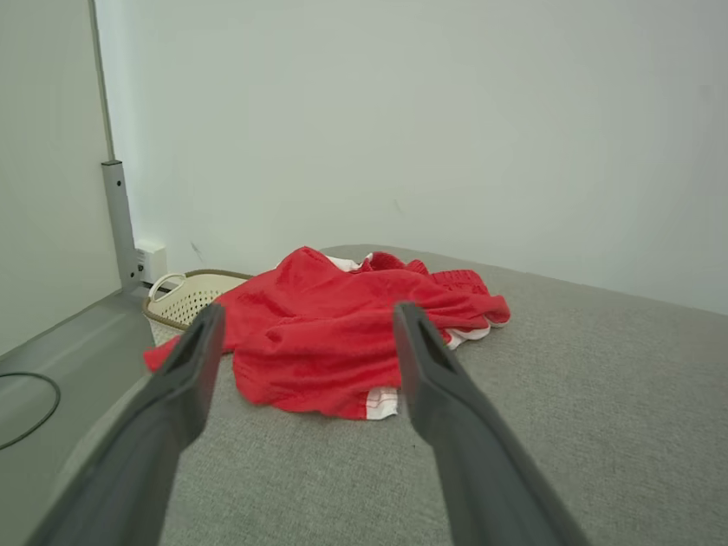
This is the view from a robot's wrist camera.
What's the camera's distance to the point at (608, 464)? 26.0 cm from the camera.
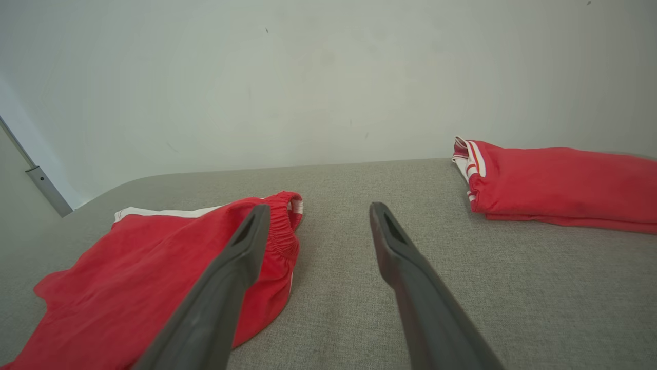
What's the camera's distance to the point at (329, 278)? 21.7 cm from the camera.
